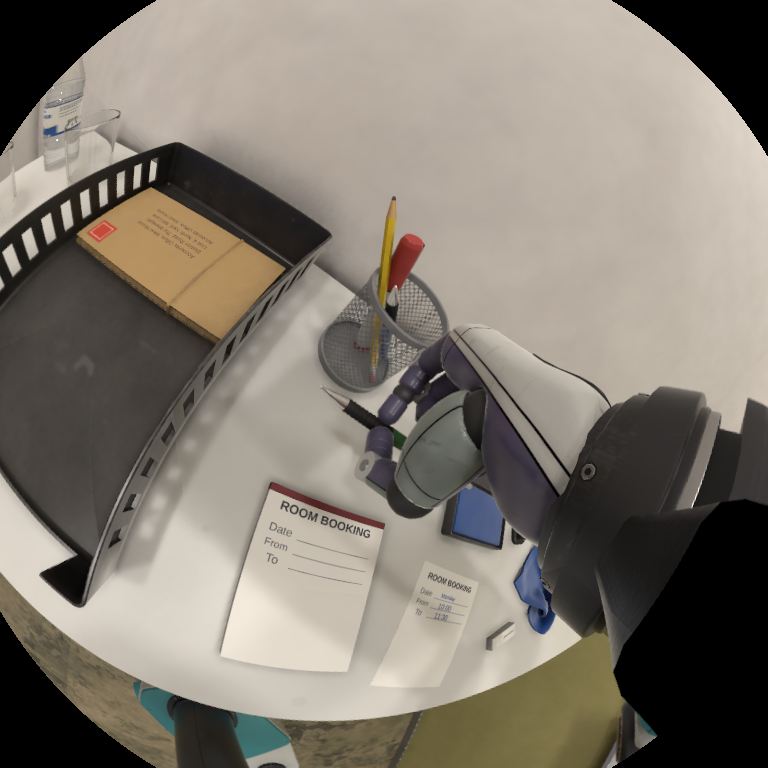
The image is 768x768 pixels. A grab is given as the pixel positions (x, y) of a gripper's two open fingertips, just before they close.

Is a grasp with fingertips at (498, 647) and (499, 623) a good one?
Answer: Yes

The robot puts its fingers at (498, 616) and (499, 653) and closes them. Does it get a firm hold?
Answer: Yes

